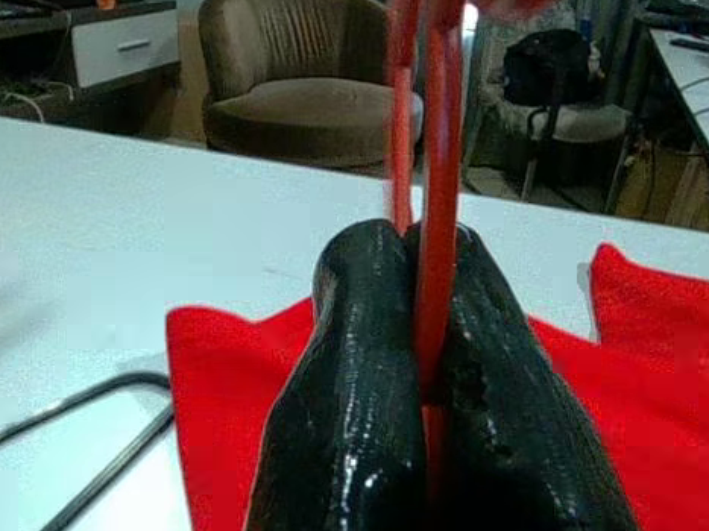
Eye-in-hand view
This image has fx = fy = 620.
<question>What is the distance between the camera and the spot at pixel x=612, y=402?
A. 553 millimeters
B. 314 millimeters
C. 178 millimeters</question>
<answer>B</answer>
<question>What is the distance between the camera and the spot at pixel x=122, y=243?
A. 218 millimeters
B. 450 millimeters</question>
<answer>B</answer>
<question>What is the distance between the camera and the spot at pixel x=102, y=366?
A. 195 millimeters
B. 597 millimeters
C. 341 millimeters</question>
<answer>C</answer>
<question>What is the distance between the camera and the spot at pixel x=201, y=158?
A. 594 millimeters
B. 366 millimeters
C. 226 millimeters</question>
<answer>A</answer>
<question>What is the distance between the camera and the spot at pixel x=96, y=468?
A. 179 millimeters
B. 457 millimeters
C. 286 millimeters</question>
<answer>C</answer>
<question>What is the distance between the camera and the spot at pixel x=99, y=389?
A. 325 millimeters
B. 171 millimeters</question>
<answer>A</answer>
